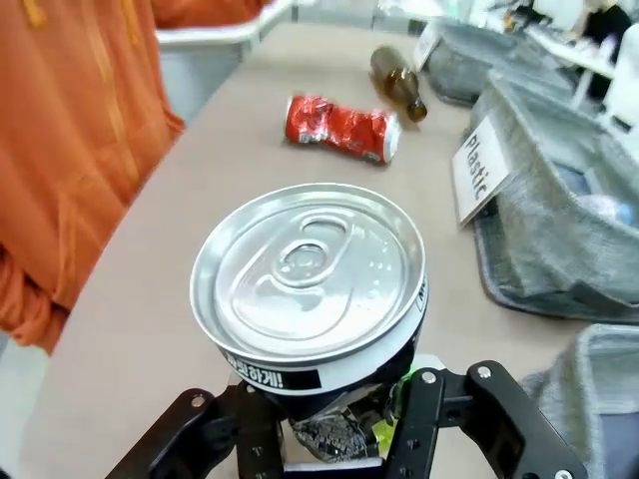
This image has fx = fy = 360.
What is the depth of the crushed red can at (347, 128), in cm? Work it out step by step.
True size ≈ 12.5 cm
Edges: (287, 113), (398, 141)
Size in the image = √((398 − 287)² + (141 − 113)²) = 114 px
Depth = focal length × true size / size in the image = 360 × 12.5 / 114 = 39.5 cm
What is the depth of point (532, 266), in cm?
24.7
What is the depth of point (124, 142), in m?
0.356
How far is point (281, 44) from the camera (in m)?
0.644
